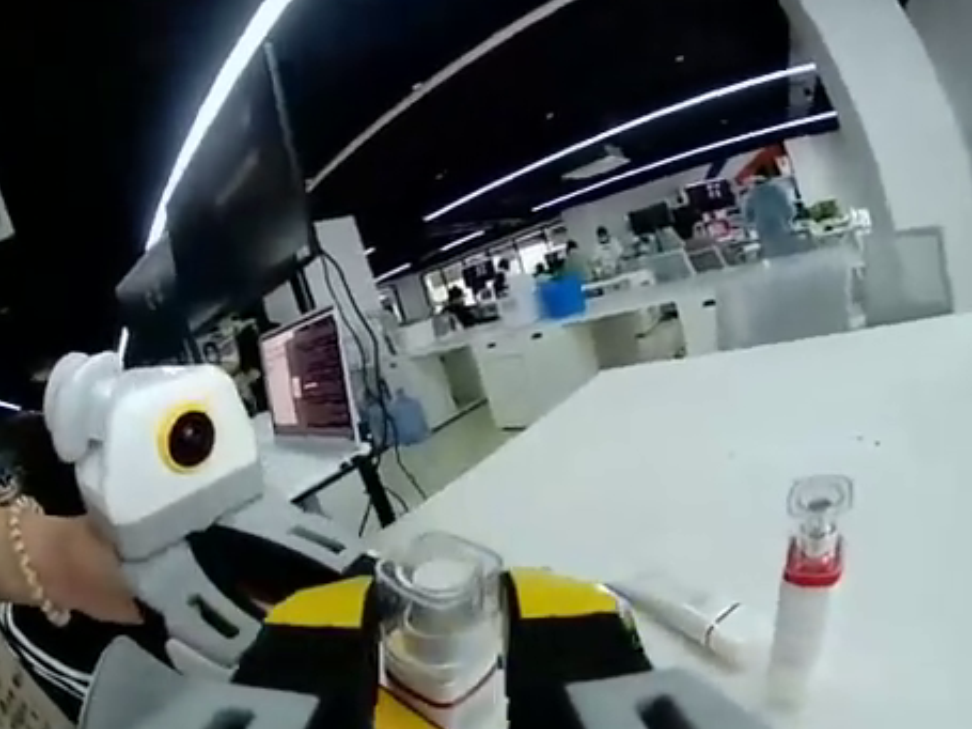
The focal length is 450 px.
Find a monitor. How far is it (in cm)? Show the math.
Pixel: (304, 362)
Edge pixels: (298, 321), (315, 435)
Apparent span = √((315 - 298)² + (435 - 321)²) = 115 px
Real span ≈ 21.5 cm
Distance = focal length · real span / apparent span = 450 · 21.5 / 115 = 84.1 cm
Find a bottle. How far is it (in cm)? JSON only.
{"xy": [436, 586], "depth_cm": 10.3}
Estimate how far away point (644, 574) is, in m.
0.386
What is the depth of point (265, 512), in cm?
18.1
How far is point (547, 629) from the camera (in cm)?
7.8
